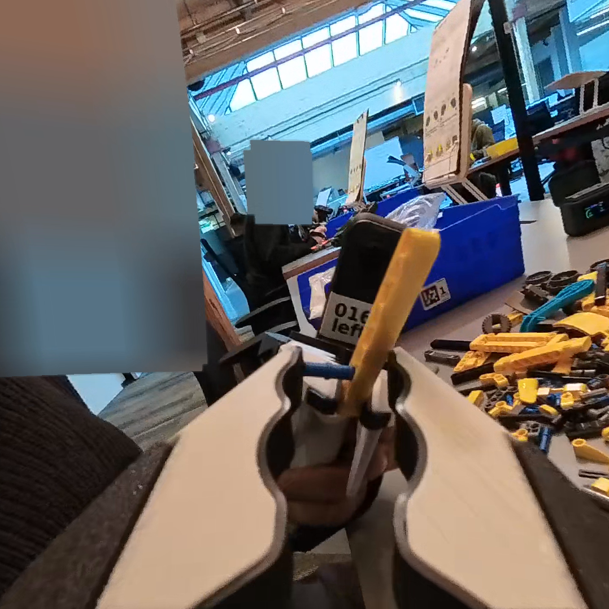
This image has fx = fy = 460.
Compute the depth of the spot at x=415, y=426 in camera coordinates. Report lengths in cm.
Looks like 9.5cm.
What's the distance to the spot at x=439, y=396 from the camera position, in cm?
Approximately 10.5cm.
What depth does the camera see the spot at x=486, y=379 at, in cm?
36.3cm.
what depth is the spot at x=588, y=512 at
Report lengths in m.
Its depth is about 0.068m.
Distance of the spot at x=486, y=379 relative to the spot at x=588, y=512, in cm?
Roughly 31.5cm.
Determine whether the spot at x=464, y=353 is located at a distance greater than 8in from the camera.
yes
